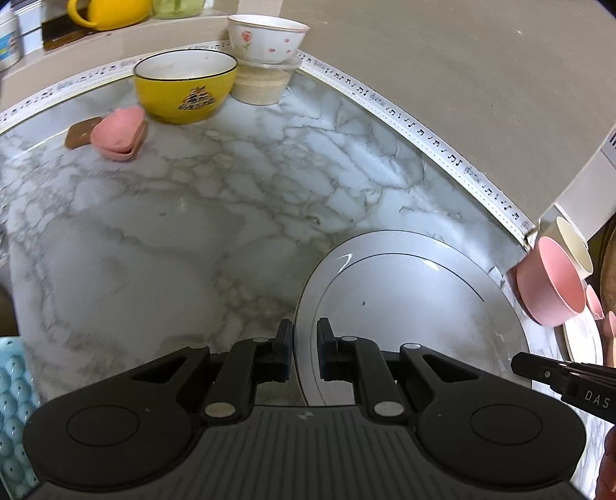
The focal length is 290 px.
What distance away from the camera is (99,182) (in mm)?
233

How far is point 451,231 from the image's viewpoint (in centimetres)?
31.0

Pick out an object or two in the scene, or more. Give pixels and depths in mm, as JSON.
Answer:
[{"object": "white flowered bowl", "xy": [266, 39], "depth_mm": 275}, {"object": "marble table", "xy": [173, 231], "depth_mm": 223}, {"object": "large white plate", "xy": [416, 319], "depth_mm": 209}, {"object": "yellow bowl", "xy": [185, 89], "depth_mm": 246}, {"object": "beige container", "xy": [262, 85], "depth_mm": 345}]

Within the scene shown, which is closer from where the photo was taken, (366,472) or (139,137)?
(366,472)

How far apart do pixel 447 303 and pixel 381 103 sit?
259 mm

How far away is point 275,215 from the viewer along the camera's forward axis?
0.847 feet

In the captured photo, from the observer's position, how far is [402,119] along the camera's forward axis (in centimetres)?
31.3

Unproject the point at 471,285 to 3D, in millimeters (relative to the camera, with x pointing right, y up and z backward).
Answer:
(144, -26, -219)

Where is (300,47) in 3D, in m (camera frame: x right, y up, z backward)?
(-0.008, 0.326, -0.364)

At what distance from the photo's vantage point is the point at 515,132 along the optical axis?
21.6 cm

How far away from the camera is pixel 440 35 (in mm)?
218

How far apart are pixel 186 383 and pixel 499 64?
343 mm

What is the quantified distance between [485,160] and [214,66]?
358 mm

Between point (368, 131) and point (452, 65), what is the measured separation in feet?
0.477

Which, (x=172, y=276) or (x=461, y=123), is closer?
(x=172, y=276)

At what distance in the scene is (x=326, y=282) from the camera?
18.8 centimetres

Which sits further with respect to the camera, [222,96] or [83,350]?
[222,96]

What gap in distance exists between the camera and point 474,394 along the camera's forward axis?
0.058m
